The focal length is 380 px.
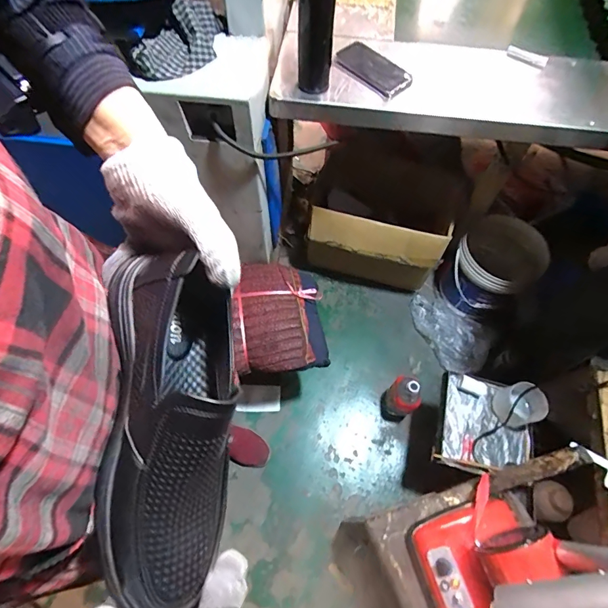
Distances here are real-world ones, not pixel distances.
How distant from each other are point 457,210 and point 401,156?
0.903 ft

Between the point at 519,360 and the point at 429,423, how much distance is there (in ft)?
1.17

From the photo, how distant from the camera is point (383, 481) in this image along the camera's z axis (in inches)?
46.19

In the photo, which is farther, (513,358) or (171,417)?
(513,358)

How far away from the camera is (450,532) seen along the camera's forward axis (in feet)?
2.60

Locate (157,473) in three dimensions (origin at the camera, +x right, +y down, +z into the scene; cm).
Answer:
(-9.5, 11.0, 24.9)

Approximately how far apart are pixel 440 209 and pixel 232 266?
127.3cm

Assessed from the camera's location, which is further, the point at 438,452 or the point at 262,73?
the point at 438,452

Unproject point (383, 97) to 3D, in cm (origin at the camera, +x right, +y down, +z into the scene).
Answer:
(16.4, -42.8, 79.6)

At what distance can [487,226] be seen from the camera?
4.237ft

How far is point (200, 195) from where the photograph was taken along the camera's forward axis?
288 millimetres

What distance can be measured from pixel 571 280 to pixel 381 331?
611 mm

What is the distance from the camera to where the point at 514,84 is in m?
0.90

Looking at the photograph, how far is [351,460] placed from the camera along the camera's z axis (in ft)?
3.92

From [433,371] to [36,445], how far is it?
1.29 meters

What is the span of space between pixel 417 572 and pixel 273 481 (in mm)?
519

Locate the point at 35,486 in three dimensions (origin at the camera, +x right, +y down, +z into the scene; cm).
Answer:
(-15.7, 10.7, 22.4)

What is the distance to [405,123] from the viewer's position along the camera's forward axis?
773 mm

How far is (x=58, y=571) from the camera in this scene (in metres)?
0.29

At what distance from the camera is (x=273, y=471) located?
119.9 cm

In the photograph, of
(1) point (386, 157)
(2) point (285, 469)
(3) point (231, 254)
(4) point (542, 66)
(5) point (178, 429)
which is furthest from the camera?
(1) point (386, 157)

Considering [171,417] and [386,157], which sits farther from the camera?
[386,157]

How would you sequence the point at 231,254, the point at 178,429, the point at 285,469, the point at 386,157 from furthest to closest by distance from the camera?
the point at 386,157
the point at 285,469
the point at 231,254
the point at 178,429
